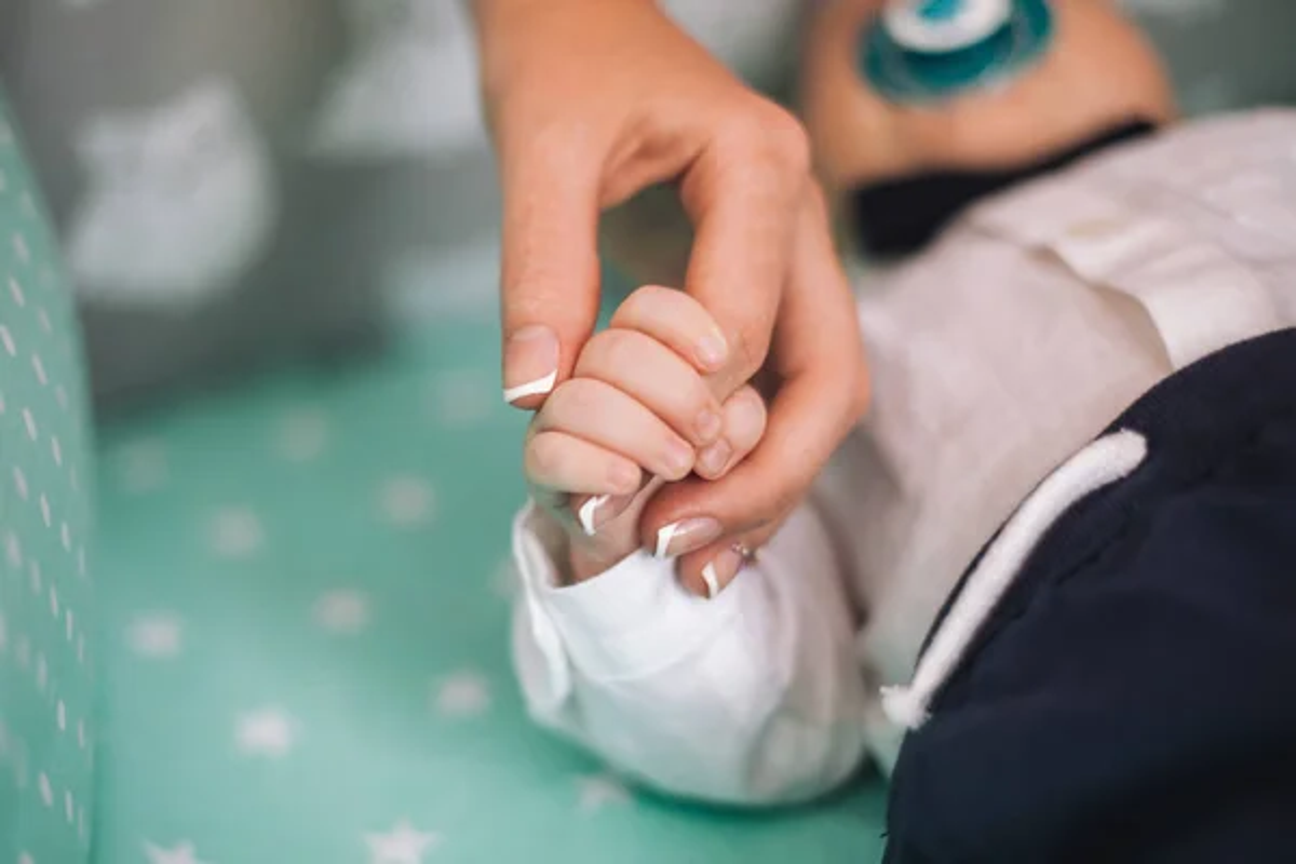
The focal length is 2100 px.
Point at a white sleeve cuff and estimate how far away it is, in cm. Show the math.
Position in the image: (616, 612)
Endpoints: (523, 586), (711, 636)
Size in pixels = √((711 − 523)² + (636 − 586)²) = 195 px
Real size ≈ 4.5 cm
Depth = focal length × real size / size in pixels = 2100 × 4.5 / 195 = 48.5 cm
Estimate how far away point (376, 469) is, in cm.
62.9
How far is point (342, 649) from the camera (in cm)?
56.8
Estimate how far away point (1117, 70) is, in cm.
61.0
